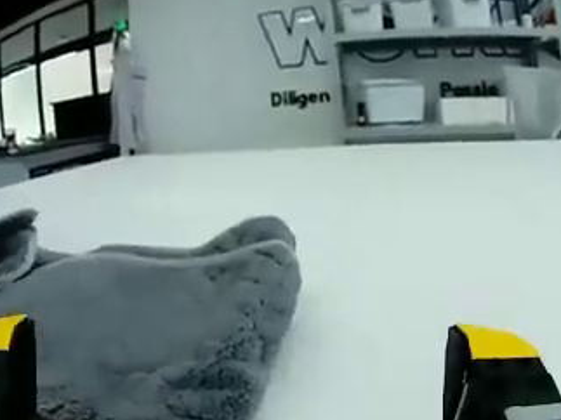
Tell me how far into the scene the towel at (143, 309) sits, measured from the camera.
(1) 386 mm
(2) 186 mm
(2)

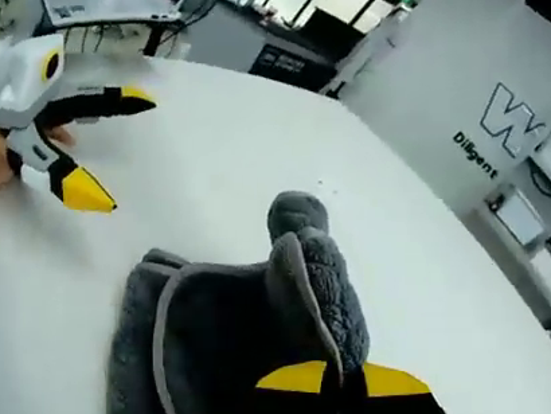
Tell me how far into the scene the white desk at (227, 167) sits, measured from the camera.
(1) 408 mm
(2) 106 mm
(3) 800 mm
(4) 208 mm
(1)

